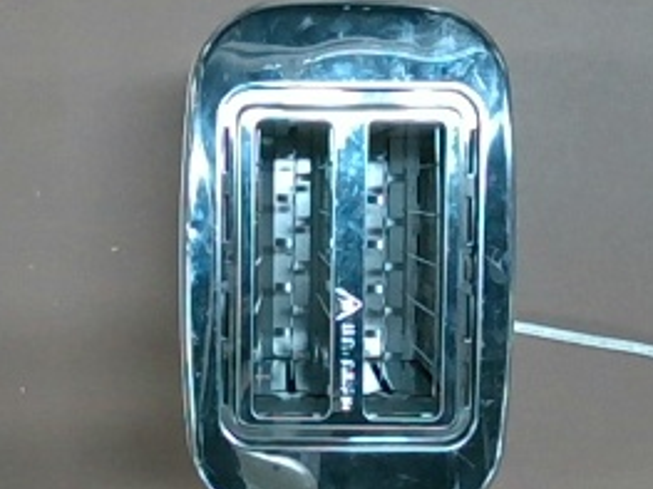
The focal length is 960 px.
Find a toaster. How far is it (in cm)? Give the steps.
Position in the image: (346, 269)
Opposite edges: (184, 266), (510, 266)
Size in pixels = 510 - 184 = 326 px
Physical size: about 15.2 cm
Depth = focal length * physical size / size in pixels = 960 * 15.2 / 326 = 44.8 cm
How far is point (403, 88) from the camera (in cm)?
43.9
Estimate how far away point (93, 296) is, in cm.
62.9
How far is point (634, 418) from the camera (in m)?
0.633
